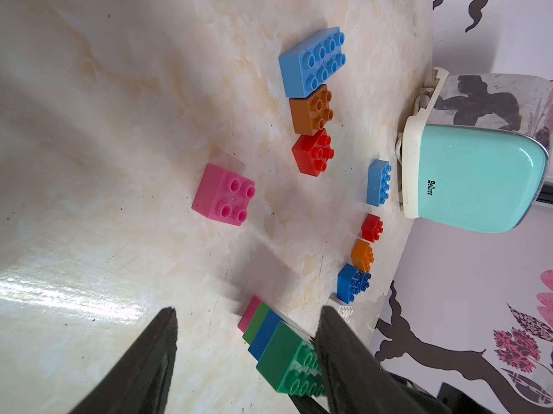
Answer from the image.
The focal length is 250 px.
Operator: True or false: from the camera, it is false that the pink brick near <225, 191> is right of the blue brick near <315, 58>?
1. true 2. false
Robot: 1
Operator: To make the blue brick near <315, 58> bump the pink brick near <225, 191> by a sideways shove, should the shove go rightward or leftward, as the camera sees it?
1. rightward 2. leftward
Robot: 2
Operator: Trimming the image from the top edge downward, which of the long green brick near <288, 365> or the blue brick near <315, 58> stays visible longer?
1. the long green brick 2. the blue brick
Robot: 1
